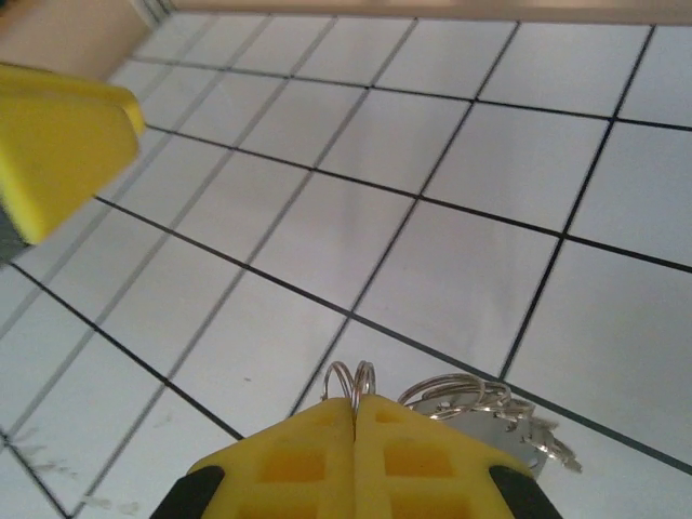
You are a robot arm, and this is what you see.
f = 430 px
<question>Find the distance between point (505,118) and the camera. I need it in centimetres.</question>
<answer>~32.1 cm</answer>
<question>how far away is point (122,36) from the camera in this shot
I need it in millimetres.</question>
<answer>~629 mm</answer>
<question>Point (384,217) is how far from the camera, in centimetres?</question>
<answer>~31.2 cm</answer>
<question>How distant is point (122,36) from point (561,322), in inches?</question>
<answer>~27.7 in</answer>
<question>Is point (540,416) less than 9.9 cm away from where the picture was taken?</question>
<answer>no</answer>
